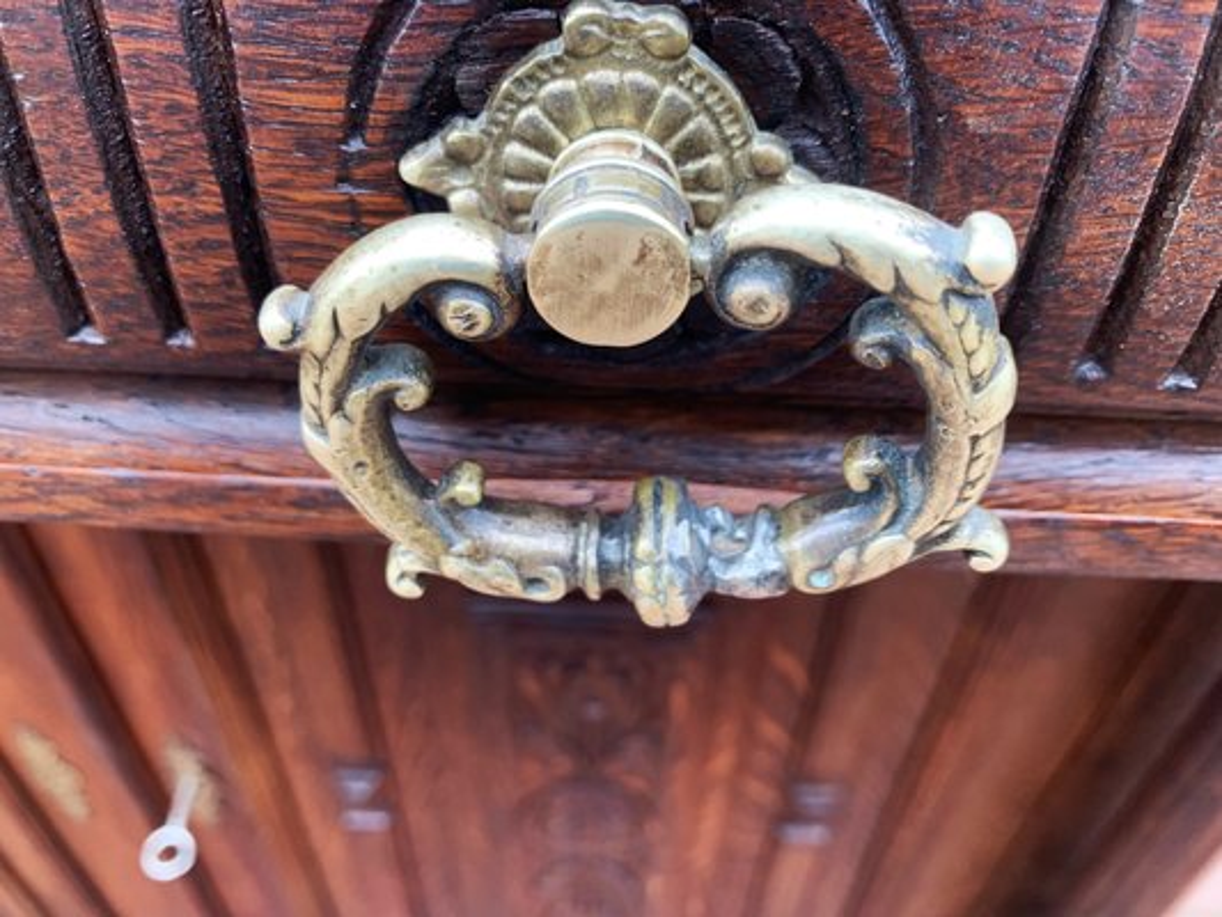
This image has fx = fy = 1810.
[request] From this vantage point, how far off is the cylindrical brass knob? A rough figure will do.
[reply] approx. 22cm
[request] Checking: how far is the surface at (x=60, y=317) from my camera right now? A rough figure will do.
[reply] approx. 26cm
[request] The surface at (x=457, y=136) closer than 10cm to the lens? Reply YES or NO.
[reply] NO
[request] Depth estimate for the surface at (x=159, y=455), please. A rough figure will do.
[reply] approx. 27cm
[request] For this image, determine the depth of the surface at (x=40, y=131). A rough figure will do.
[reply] approx. 24cm
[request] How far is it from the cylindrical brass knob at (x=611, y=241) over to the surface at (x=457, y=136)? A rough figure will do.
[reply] approx. 3cm
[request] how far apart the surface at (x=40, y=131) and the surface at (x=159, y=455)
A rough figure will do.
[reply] approx. 5cm
